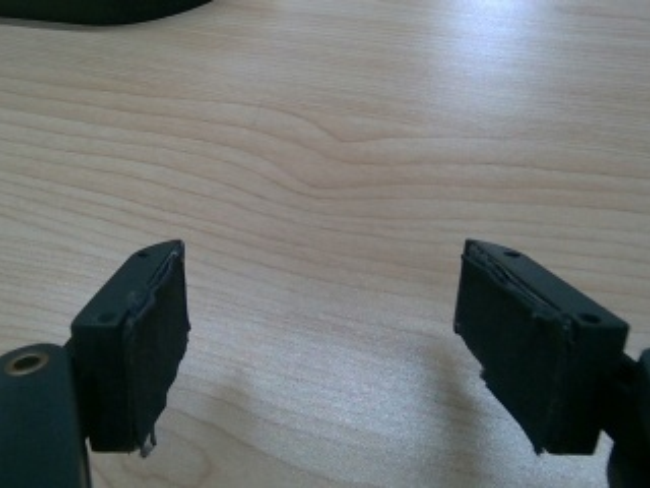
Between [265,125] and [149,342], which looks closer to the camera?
[149,342]

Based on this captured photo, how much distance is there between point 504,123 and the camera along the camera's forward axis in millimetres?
171

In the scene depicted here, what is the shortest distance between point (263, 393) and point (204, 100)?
130 mm

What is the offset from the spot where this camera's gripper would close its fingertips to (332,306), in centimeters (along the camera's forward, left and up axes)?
(1.7, -0.4, -1.2)

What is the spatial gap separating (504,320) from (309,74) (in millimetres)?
148

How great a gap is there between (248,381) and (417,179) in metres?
0.09

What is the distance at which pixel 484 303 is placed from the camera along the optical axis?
0.09 m

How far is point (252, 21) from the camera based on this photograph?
223 mm

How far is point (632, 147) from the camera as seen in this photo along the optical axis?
161 mm

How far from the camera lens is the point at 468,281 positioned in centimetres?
9.3

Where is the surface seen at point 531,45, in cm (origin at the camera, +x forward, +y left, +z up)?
(19.7, -8.8, 8.5)

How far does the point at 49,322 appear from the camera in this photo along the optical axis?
5.08 inches

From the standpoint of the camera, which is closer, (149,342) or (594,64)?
(149,342)

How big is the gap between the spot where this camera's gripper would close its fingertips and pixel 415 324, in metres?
0.03

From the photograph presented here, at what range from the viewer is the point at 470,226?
0.14 meters

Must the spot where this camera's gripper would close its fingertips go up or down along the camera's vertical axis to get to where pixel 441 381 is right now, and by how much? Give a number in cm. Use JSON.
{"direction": "down", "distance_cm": 2.9}

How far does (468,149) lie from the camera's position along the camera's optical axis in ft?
0.54

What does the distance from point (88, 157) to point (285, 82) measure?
8.9cm

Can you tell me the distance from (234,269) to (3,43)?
21.1 cm

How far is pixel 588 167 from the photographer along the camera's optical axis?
0.514 ft

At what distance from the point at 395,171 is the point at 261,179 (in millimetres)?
48

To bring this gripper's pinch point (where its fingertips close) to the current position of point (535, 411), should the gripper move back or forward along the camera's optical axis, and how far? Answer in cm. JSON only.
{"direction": "back", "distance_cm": 3.9}

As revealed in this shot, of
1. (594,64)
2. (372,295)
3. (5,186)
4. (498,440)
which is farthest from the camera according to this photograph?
(594,64)

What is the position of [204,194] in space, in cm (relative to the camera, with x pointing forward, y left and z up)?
(15.7, 4.4, 1.8)

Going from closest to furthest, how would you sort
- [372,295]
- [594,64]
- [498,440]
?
[498,440] < [372,295] < [594,64]

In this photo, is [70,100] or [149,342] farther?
[70,100]

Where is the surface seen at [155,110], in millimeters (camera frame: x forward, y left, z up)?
(185, 74, 58)
